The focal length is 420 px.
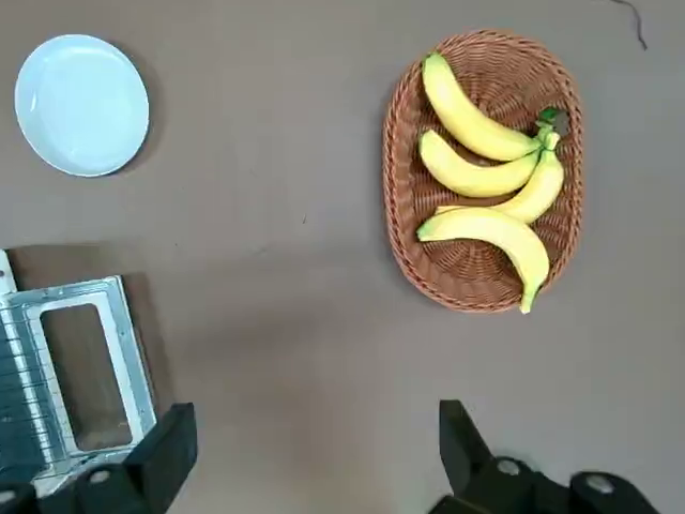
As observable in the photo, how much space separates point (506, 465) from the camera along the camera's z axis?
9.5 cm

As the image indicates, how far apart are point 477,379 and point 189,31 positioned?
2.072 feet

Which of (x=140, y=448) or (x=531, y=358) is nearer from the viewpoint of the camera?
(x=140, y=448)

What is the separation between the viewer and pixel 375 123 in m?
0.560

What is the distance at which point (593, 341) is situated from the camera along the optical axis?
23.37 inches

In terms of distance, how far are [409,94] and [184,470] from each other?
0.482 metres

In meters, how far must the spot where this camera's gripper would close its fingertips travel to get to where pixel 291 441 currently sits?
0.534

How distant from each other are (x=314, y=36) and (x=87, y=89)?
320mm

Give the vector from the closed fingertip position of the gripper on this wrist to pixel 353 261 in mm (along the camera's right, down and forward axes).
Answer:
(22, -50, 433)

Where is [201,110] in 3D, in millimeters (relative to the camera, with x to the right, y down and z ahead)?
(-195, -203, 566)

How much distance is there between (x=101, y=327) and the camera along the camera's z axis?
618mm

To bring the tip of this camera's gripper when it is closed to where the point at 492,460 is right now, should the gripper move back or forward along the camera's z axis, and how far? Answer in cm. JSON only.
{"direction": "back", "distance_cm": 5.6}

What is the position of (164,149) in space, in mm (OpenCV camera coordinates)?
(-251, -153, 575)

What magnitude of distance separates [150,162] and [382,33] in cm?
36.2

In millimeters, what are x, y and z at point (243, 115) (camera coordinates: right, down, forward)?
(-137, -196, 564)

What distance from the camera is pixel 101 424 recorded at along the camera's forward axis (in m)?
0.645

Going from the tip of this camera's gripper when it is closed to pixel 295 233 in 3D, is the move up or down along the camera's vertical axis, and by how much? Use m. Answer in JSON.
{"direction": "up", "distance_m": 0.090}

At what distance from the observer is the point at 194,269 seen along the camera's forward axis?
0.600 metres

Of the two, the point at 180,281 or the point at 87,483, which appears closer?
the point at 87,483

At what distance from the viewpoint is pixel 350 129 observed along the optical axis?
0.562 m

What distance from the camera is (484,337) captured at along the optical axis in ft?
1.965

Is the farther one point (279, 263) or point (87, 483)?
point (279, 263)

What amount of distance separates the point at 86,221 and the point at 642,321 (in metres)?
0.813

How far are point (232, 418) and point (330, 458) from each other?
16.2 centimetres

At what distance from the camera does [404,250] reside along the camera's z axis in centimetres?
51.9
